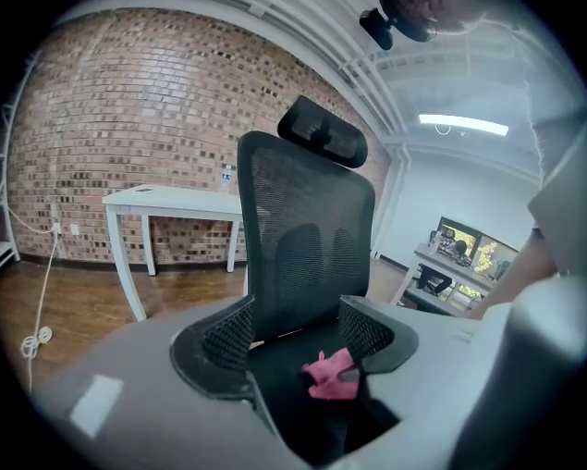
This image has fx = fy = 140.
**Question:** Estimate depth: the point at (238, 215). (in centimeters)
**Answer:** 64.6 cm

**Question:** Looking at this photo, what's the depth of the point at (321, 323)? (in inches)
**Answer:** 16.5 in

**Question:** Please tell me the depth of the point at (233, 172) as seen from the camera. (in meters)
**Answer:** 1.034 m

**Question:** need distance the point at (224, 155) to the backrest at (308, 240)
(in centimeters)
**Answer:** 104.7 cm

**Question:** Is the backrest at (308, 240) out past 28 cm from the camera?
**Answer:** yes

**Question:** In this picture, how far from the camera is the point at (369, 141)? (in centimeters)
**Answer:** 188.9 cm

